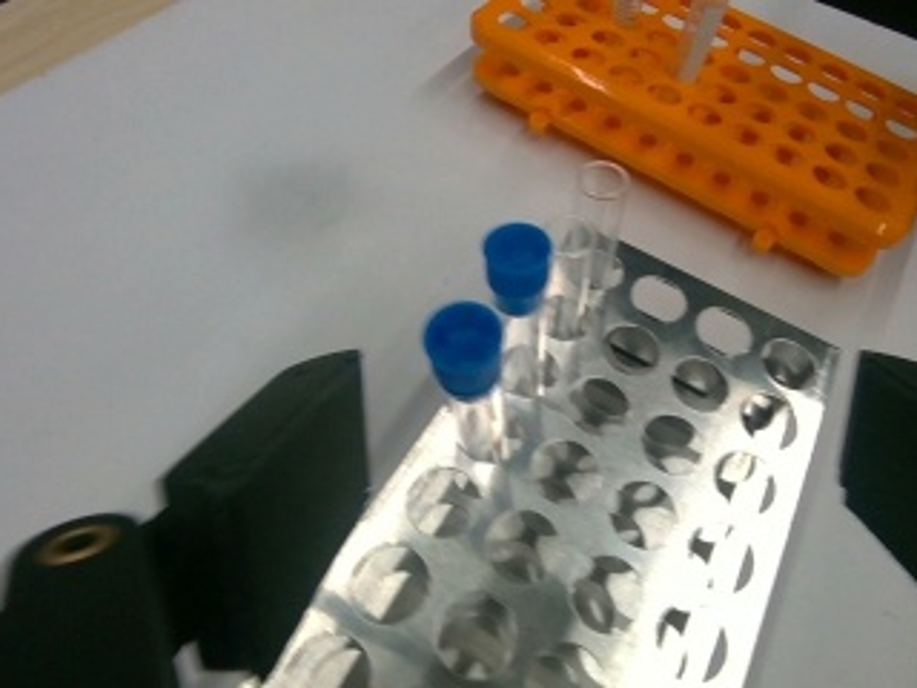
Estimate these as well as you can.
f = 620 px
The blue cap at (517, 250) doesn't move. Which way, right or left, does the orange rack at (792, 139) need to travel in the image to reach it? -> left
As the frame is displayed, does the blue cap at (517, 250) sit down or up from the orange rack at (792, 139)? -> down
Is the measured width of the blue cap at (517, 250) below 0.03 m? -> yes
Toward the orange rack at (792, 139): does the blue cap at (517, 250) go closer to the camera or farther from the camera? -> farther
